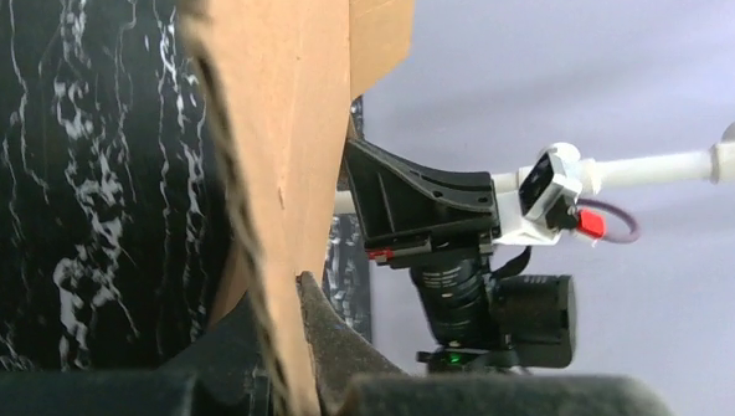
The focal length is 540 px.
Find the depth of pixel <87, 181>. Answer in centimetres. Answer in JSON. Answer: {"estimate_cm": 38.4}
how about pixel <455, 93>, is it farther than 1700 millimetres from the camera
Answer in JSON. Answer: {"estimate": false}
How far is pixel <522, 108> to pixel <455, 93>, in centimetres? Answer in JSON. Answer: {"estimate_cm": 10.5}
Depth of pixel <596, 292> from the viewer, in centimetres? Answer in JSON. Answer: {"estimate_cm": 74.2}
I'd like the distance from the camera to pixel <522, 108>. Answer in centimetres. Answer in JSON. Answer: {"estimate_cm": 81.3}
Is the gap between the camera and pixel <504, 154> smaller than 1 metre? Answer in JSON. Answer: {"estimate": true}
